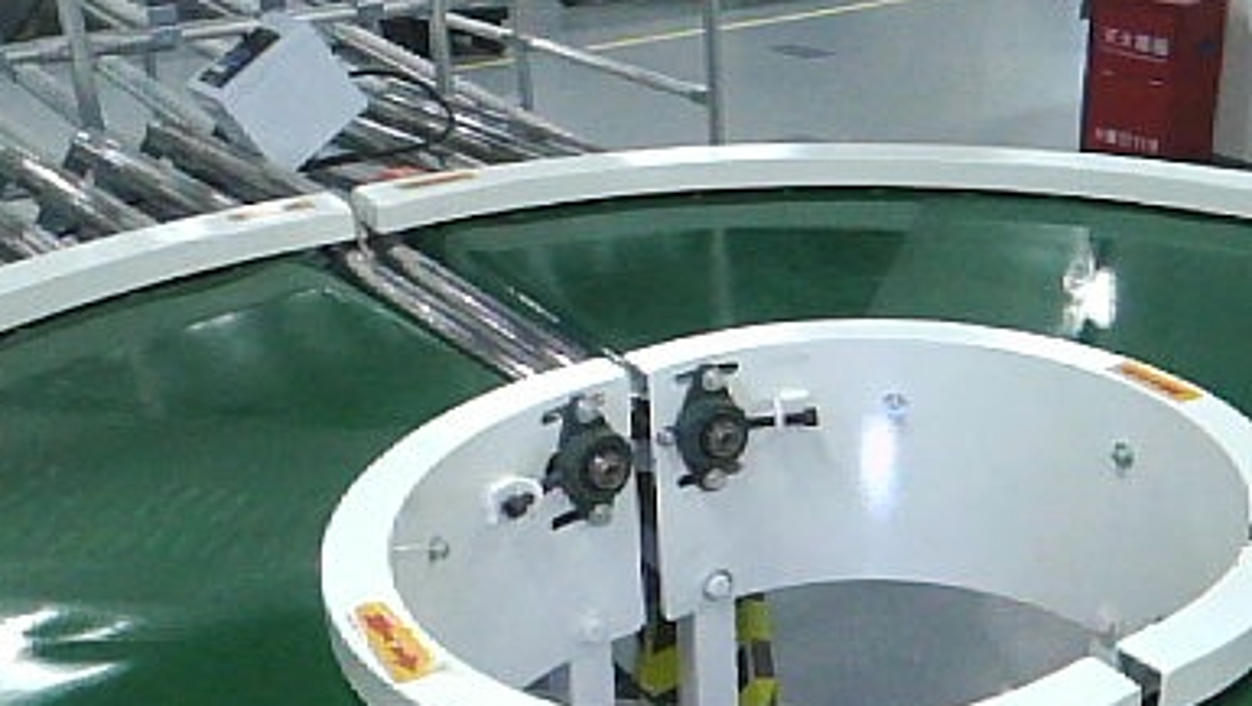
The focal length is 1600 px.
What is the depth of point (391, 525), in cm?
101.9
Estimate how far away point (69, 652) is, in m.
0.962
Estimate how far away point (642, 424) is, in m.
1.247
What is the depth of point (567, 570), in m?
1.244
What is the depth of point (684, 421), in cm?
126.6
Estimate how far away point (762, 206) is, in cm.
177.8
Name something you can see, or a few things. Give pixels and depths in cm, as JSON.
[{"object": "white grey box device", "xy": [284, 86], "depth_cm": 199.1}, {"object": "white inner conveyor ring", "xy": [736, 574], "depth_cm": 136.1}]
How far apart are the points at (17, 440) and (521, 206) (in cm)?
60.4
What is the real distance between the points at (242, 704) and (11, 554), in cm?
26.5
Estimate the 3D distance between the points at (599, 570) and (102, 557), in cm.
36.5
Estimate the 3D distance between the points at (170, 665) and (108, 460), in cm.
32.9
